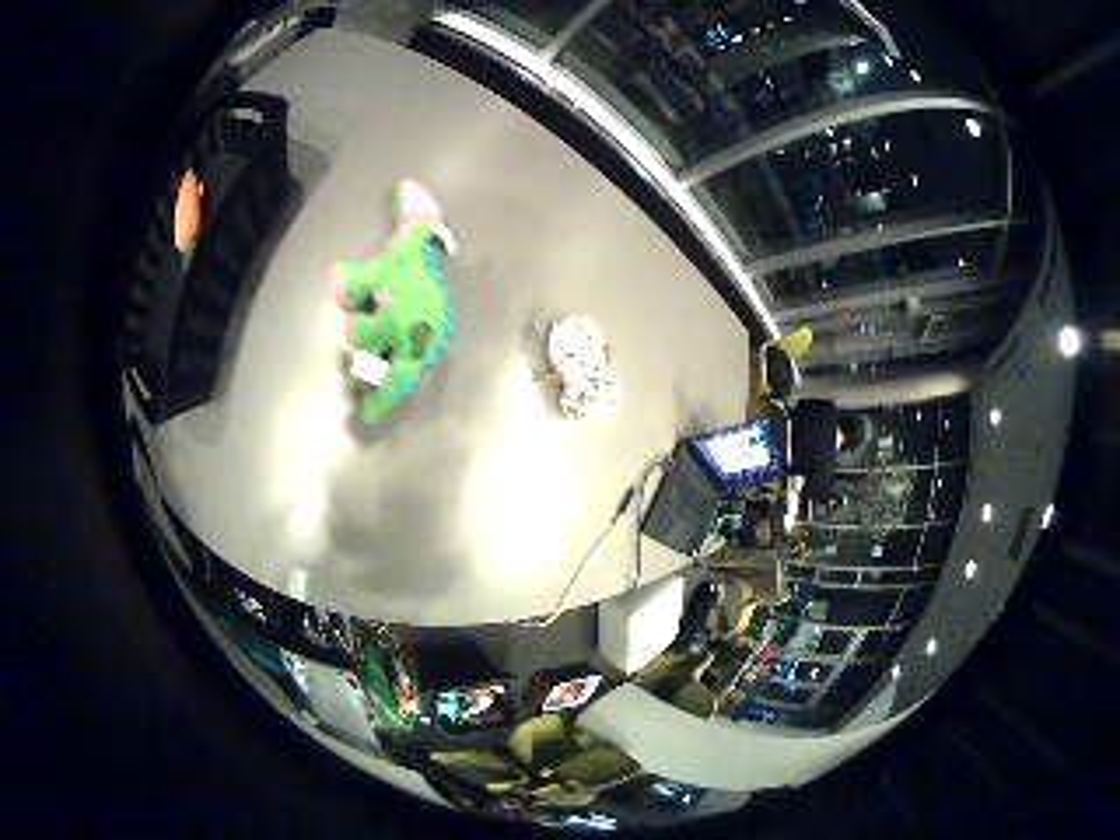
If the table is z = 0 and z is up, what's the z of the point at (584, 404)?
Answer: Around 0.062 metres.
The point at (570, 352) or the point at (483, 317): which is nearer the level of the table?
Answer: The point at (483, 317).
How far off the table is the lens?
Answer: Around 0.373 metres.
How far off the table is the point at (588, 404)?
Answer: Around 0.070 metres.
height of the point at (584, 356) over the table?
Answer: Around 0.075 metres.
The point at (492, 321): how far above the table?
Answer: Around 0.000 metres.
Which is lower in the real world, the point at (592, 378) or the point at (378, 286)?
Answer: The point at (378, 286).
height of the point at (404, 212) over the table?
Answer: Around 0.055 metres.
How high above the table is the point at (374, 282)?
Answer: Around 0.050 metres.
